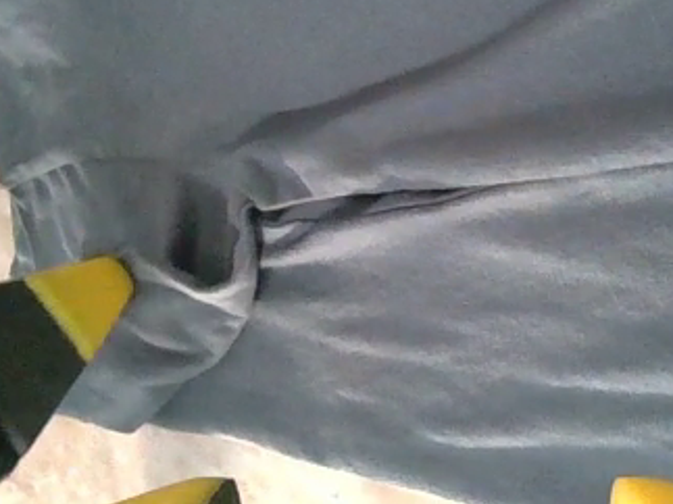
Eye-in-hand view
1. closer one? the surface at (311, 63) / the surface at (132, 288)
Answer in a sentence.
In the comparison between the surface at (311, 63) and the surface at (132, 288), the closer to the camera is the surface at (311, 63).
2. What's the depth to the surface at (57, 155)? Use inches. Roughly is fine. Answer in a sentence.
Relative to the camera, the surface at (57, 155) sits at a depth of 16 inches.
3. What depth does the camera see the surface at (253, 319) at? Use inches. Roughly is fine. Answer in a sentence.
The scene depth at the surface at (253, 319) is 14 inches.
